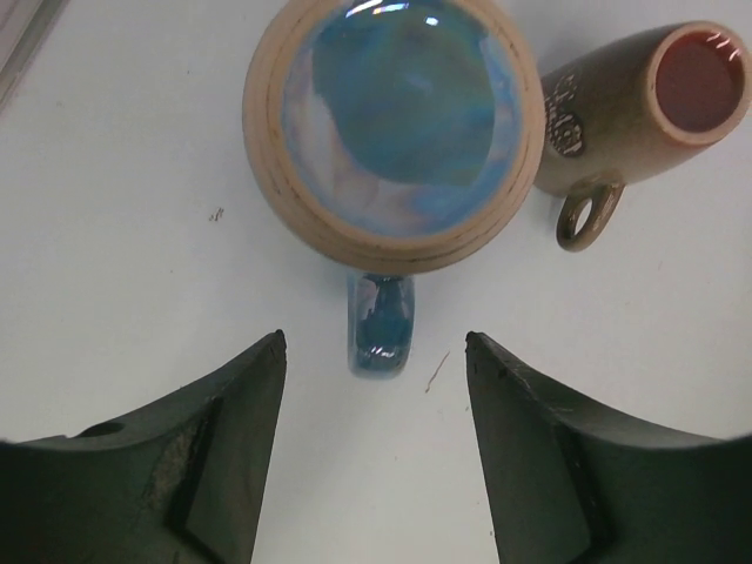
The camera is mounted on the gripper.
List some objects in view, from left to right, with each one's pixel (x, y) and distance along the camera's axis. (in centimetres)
- blue ceramic mug: [396, 139]; 11.9 cm
- brown ceramic mug: [635, 108]; 16.3 cm

